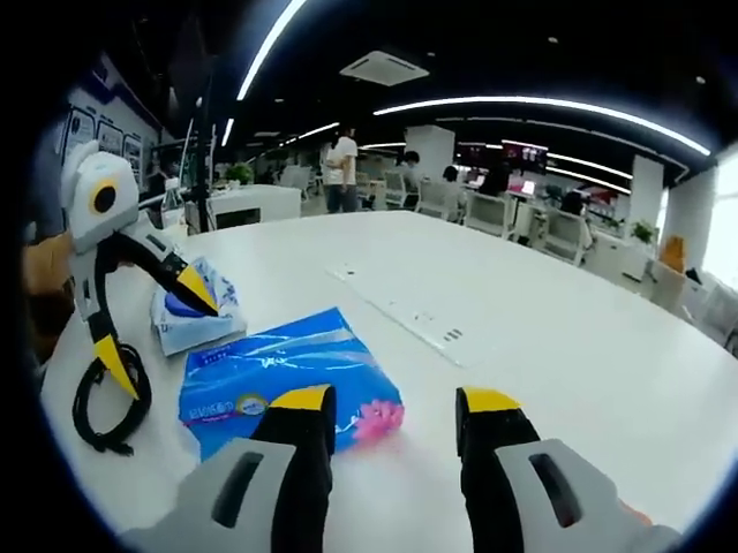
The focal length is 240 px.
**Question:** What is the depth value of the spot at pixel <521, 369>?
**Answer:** 21.3 cm

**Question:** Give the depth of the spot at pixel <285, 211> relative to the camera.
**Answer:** 195.2 cm

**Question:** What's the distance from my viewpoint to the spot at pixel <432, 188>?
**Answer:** 312.1 cm

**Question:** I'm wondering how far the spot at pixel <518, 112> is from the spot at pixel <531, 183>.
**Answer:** 224.1 cm

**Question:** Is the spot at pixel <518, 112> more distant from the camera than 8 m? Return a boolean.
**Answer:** false

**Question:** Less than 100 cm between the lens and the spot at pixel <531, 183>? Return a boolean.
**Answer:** false

